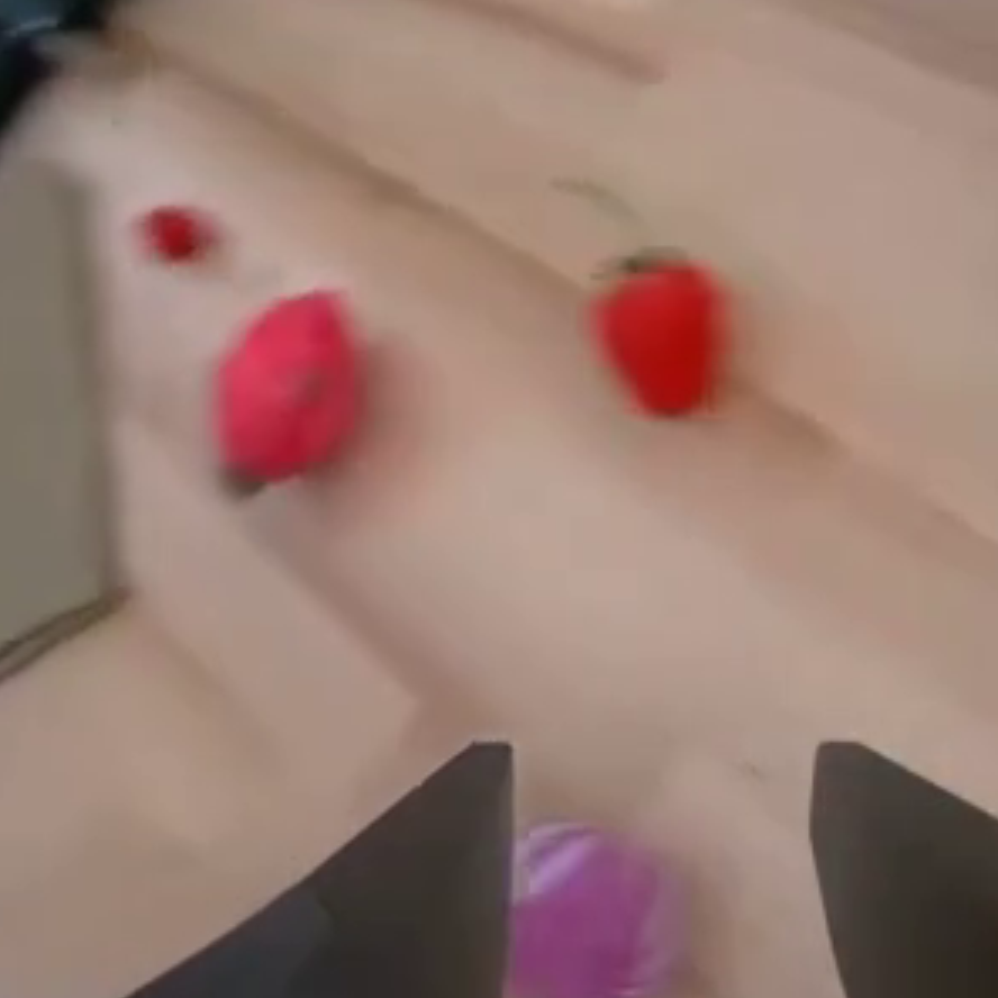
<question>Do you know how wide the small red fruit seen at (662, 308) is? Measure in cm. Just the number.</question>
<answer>3.6</answer>
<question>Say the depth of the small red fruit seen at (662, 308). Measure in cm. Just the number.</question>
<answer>30.9</answer>
